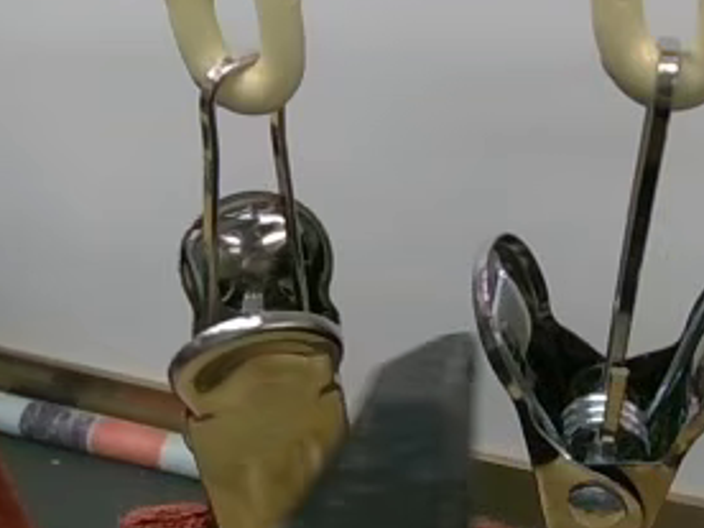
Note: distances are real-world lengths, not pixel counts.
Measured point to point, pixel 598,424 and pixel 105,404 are 119.3 cm apart.
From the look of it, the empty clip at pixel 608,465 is 11.0 cm from the camera.
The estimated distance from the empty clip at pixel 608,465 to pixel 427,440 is 3.7 cm.
